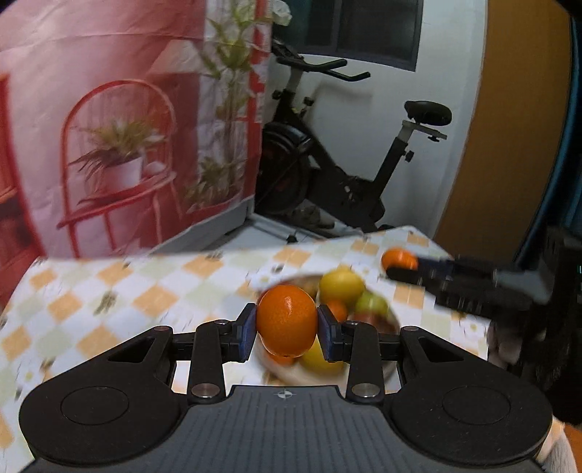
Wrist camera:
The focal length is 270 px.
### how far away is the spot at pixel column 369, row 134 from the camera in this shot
1.303 m.

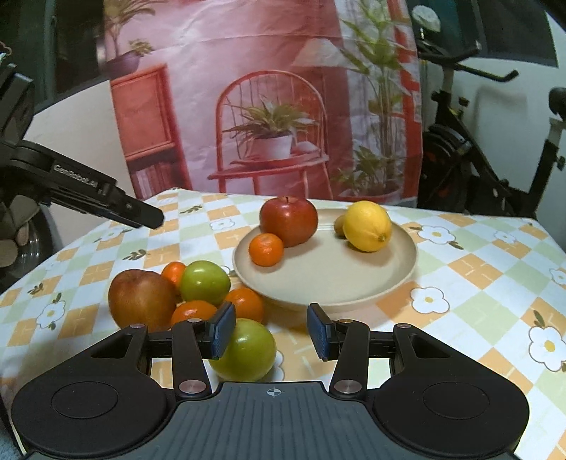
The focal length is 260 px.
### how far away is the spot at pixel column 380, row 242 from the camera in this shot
0.263 m.

